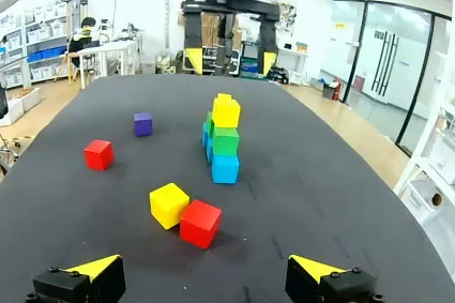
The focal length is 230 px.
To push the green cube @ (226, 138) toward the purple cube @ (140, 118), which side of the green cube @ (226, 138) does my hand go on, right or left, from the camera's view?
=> right
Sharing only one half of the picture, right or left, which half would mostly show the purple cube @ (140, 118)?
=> left
